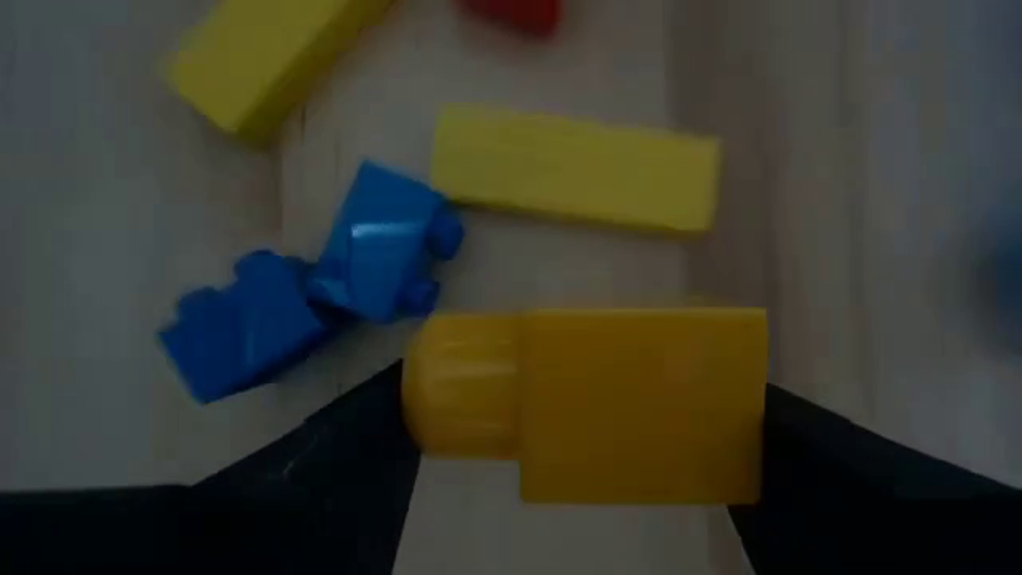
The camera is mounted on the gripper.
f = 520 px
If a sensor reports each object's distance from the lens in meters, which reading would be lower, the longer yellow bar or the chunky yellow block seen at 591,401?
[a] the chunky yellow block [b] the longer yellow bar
[a]
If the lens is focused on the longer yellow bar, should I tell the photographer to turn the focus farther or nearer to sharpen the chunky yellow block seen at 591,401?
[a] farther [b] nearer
[b]
